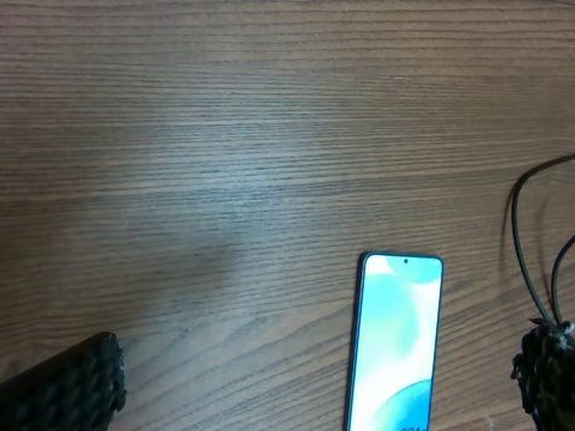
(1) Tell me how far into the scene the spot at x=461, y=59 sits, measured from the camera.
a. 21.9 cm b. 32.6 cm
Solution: b
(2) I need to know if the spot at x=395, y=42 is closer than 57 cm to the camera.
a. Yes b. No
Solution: a
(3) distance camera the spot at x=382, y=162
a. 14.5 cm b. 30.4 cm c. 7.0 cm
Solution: b
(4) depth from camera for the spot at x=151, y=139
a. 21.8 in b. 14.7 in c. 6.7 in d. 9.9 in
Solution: d
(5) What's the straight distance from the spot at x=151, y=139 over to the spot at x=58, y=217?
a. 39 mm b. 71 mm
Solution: b
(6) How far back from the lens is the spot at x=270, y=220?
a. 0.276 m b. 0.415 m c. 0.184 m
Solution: a
